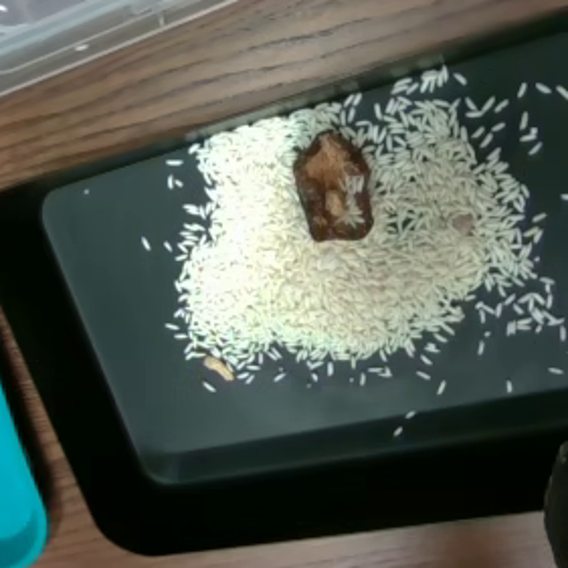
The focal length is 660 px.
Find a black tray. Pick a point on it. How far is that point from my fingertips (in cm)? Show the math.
Where the fingertips would meet: at (229, 477), depth ~ 9.5 cm
Black tray: at (269, 461), depth ~ 32.7 cm
Forward = object depth - fingertip depth = 32.7 - 9.5 = 23.2 cm
Right of the fingertips ~ 2.0 cm
Down from the fingertips ~ 7.8 cm
Distance = sqrt(forward**2 + right**2 + down**2) = sqrt(23.2**2 + 2.0**2 + 7.8**2) = 24.6 cm
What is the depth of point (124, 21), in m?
0.277
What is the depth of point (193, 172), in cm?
29.0
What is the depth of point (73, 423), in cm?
31.6
